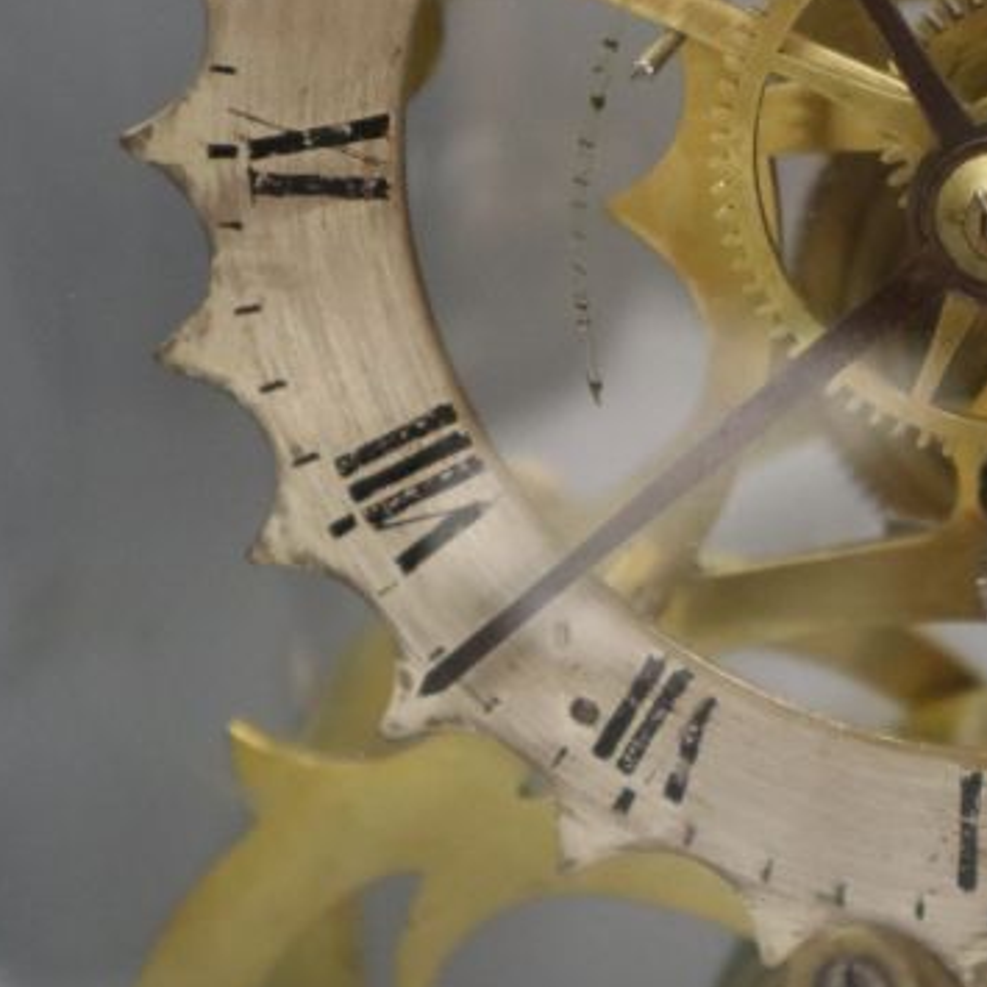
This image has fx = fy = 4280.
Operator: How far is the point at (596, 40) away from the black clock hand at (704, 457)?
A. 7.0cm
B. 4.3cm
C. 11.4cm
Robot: B
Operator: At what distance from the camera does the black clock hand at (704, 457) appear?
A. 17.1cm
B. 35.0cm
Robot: B
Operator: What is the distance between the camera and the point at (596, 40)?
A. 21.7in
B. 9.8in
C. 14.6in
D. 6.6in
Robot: C
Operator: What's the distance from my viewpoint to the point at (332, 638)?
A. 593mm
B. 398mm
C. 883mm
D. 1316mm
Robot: B
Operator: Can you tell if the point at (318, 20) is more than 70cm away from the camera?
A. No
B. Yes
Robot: A
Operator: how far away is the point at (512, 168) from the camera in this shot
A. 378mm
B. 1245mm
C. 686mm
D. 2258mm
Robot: A
